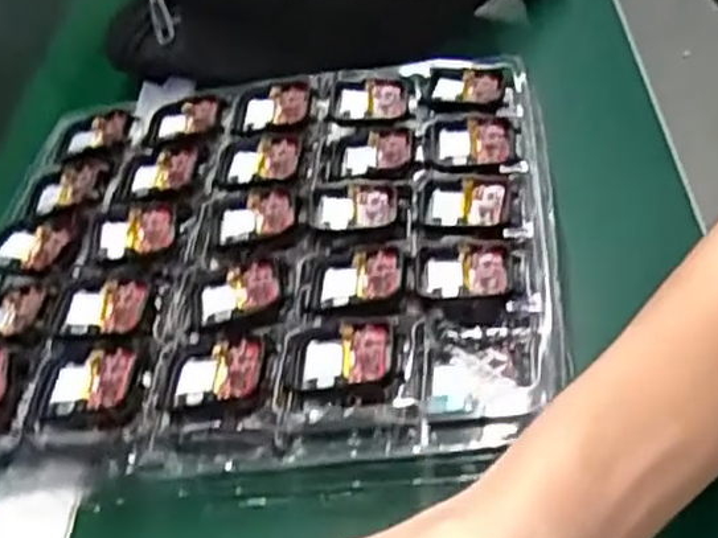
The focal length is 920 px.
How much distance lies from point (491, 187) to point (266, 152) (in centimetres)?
12.6

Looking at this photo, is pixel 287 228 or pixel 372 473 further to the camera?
pixel 287 228

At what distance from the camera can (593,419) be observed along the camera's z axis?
0.908 ft

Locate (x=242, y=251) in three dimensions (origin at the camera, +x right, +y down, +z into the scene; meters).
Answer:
(-0.055, -0.008, 0.446)

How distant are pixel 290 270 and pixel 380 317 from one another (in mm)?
72

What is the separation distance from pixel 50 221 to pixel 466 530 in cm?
34.2

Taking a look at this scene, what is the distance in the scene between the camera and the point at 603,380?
291mm

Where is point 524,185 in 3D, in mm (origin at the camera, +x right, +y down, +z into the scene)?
(81, -41, 452)

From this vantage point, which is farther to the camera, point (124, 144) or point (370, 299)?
point (124, 144)

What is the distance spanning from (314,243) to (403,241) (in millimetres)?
43

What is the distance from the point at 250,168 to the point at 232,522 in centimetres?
19.0

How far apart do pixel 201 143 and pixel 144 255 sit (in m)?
0.088

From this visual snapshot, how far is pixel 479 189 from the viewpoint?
441 mm

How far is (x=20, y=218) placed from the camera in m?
0.515

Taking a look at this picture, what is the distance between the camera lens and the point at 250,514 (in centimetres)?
38.7

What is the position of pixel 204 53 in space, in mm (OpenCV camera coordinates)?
(-101, -142, 634)

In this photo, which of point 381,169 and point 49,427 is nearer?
point 49,427

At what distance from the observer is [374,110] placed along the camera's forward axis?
20.19 inches

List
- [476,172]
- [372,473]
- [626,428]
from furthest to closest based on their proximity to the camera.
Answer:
[476,172], [372,473], [626,428]

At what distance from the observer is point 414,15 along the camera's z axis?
616mm

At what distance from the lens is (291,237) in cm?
44.9

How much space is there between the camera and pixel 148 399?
0.408 m

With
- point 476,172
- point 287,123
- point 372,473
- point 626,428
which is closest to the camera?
point 626,428
